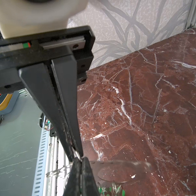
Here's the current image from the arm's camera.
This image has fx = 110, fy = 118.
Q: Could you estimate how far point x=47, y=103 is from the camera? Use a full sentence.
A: Judging by eye, point x=47, y=103 is 3.1 inches from the camera.
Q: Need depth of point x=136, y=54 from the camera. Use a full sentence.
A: Relative to the camera, point x=136, y=54 sits at a depth of 24.9 inches.
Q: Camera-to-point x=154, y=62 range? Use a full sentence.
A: The distance between the lens and point x=154, y=62 is 22.0 inches.
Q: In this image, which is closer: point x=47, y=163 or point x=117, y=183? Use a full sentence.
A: In the comparison between point x=47, y=163 and point x=117, y=183, the closer to the camera is point x=117, y=183.
